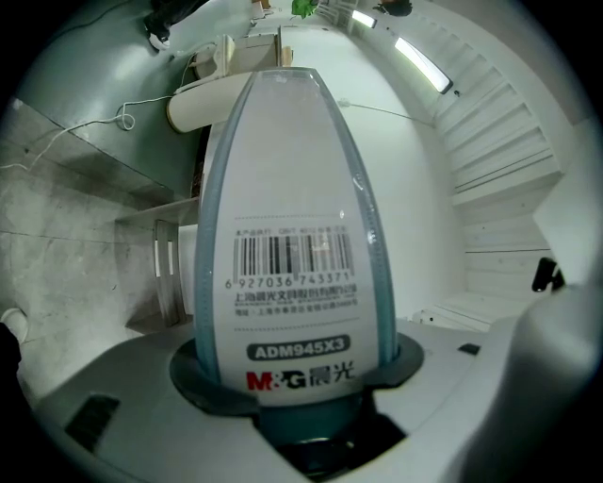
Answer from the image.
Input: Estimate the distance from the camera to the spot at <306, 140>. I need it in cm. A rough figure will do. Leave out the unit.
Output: 8
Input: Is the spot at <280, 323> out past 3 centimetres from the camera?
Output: Yes.
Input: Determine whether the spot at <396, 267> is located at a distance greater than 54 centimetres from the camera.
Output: Yes.
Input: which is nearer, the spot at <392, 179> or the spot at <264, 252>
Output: spot at <264, 252>
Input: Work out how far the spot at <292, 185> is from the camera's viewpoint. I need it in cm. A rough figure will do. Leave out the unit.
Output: 7
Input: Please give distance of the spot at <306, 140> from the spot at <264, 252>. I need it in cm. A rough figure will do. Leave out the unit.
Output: 8
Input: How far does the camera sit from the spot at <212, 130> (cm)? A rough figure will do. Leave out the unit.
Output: 96
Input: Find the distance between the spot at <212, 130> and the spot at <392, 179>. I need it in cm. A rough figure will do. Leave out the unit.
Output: 164
